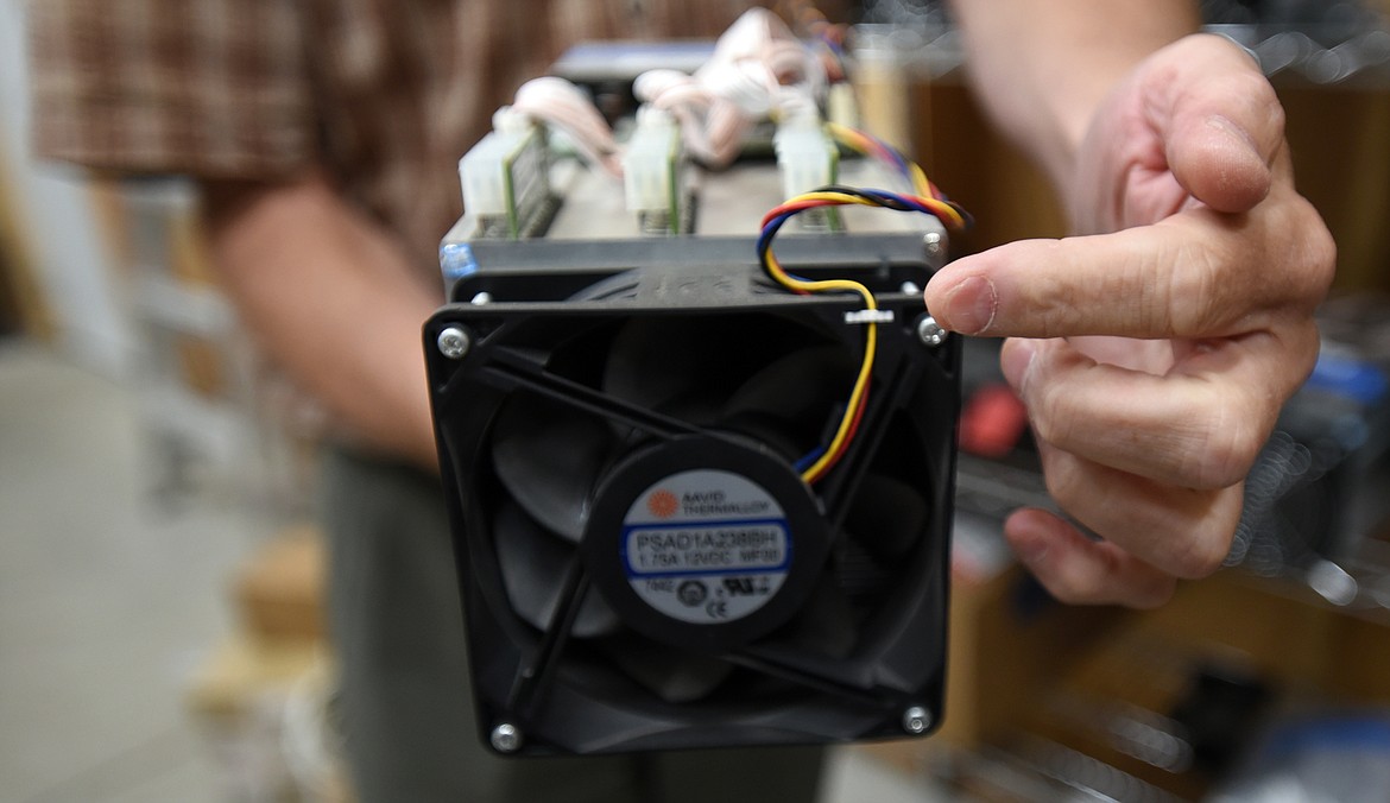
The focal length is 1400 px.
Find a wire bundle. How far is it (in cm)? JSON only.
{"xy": [801, 284], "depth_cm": 32.0}
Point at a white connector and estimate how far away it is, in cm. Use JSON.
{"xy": [654, 171], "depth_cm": 34.2}
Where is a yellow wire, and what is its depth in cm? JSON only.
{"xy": [861, 366], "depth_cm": 32.4}
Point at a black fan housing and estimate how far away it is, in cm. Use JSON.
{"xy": [693, 506], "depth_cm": 33.4}
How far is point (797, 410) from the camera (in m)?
0.34
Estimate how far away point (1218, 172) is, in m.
0.30
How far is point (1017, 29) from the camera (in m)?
0.45
